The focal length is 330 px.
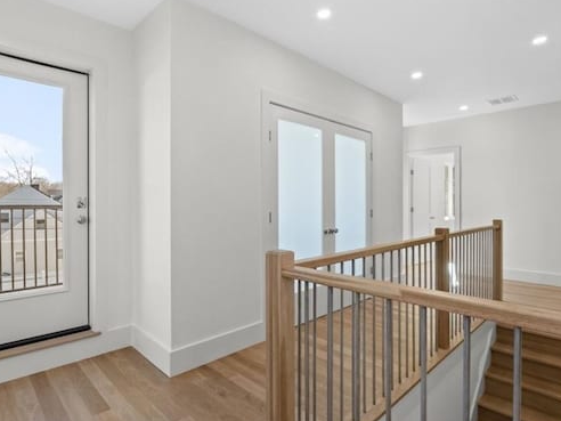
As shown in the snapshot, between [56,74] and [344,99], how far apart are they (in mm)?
2850

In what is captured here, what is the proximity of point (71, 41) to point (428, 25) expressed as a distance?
284 cm

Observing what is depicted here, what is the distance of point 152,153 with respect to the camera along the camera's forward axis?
247 cm

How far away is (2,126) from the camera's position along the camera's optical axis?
7.18ft

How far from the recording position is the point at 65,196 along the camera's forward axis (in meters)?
2.46

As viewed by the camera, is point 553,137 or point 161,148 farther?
point 553,137

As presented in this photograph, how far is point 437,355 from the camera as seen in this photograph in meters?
2.72

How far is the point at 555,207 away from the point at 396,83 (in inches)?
119

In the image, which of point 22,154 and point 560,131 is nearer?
point 22,154

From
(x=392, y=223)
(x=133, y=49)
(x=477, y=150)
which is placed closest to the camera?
(x=133, y=49)

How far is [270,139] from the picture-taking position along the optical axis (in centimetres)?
297

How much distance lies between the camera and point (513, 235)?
5319 mm

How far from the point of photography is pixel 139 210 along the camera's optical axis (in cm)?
262

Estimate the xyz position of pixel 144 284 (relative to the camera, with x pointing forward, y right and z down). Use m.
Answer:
(2.58, -1.07, 0.58)

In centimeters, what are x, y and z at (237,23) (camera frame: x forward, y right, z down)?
(267, -35, -152)

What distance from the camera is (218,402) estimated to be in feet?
6.54

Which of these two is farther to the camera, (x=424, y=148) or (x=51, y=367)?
(x=424, y=148)

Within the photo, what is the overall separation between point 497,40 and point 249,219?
109 inches

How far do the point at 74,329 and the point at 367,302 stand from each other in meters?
2.84

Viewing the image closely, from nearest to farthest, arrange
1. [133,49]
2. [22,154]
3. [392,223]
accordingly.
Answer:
1. [22,154]
2. [133,49]
3. [392,223]

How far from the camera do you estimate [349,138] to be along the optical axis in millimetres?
3967

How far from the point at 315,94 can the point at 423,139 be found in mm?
3637

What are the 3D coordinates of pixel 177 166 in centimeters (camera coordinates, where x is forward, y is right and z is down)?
(230, -73, -31)
